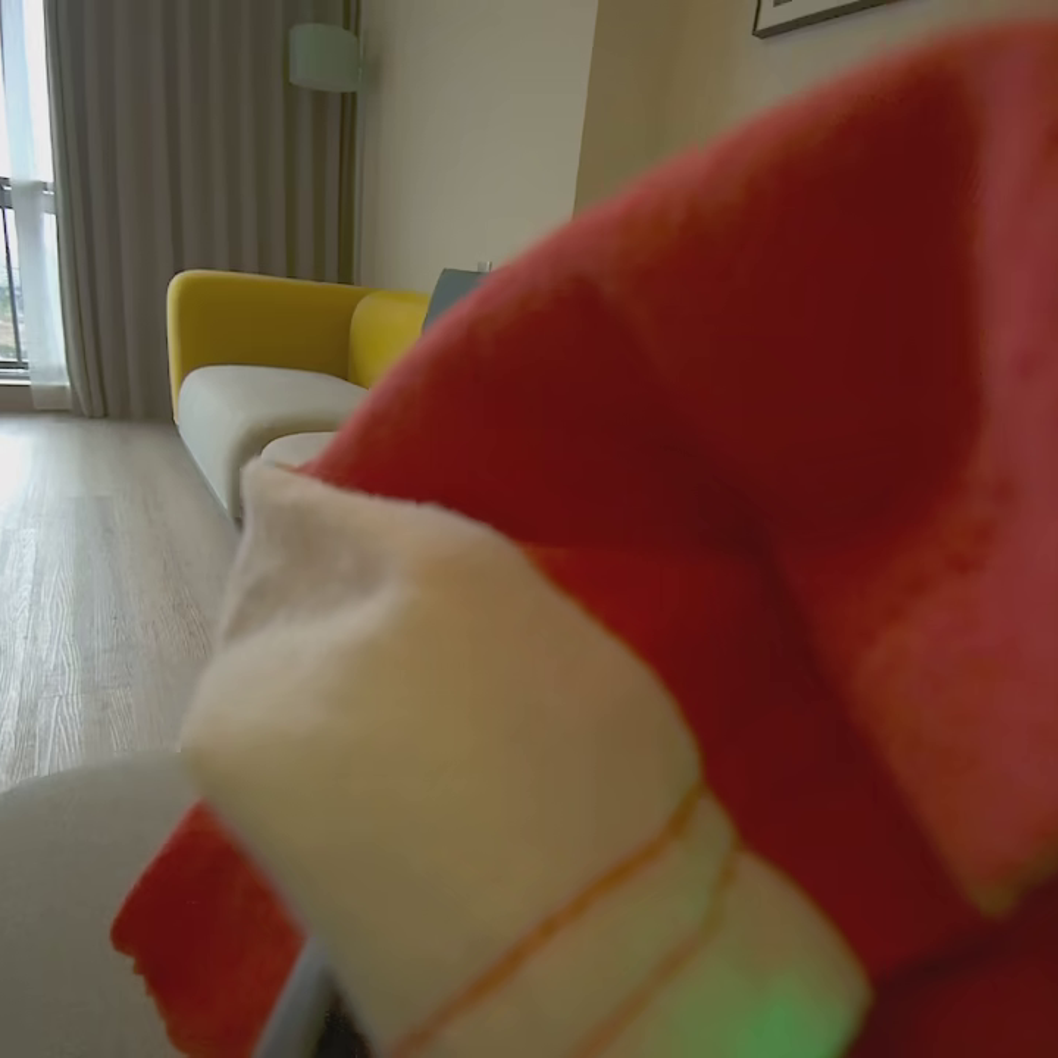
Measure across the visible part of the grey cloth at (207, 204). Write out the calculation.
Actual size ~ 129.5 cm
Edges: (59, 212), (348, 197)
Size in the image = sqrt((348 - 59)**2 + (212 - 197)**2) = 289 px
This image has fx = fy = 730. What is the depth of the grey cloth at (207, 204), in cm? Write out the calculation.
Distance = focal length * actual size / size in the image = 730 * 129.5 / 289 = 327.1 cm
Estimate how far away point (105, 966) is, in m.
0.335
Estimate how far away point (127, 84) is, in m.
3.066
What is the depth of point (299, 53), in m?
3.297
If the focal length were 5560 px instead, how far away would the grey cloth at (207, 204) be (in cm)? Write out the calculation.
Distance = focal length * actual size / size in the image = 5560 * 129.5 / 289 = 2491.4 cm
